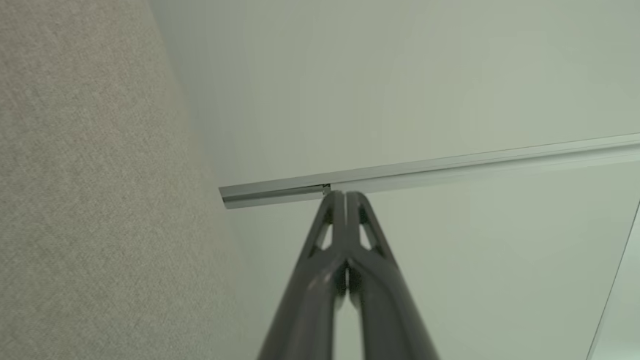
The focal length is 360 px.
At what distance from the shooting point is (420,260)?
0.920 metres

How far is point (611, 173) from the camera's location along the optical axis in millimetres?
757

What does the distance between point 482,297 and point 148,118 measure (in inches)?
38.48

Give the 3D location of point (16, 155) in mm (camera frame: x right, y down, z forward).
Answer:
(-149, -12, 185)

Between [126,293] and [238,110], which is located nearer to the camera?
[126,293]

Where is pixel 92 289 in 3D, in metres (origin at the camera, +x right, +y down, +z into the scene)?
(-0.133, 0.064, 0.221)

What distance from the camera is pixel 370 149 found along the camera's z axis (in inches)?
30.06

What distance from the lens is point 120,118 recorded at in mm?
276

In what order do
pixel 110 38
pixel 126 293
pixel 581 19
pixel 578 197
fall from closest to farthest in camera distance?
pixel 126 293 → pixel 110 38 → pixel 581 19 → pixel 578 197

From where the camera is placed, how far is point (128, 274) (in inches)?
10.02

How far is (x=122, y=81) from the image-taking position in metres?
0.287

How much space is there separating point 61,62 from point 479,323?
1.149 m

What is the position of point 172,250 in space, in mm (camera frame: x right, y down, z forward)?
(-125, 61, 319)

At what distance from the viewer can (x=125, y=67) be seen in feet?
0.971

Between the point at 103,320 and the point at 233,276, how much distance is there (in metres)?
0.245

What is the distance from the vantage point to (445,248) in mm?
896

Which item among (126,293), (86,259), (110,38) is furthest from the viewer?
(110,38)

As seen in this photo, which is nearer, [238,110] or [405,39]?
[405,39]

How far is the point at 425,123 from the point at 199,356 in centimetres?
57.9

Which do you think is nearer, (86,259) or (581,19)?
(86,259)

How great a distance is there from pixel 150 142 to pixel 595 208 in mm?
959

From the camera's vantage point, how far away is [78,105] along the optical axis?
0.767 feet

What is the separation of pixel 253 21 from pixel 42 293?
56.3cm
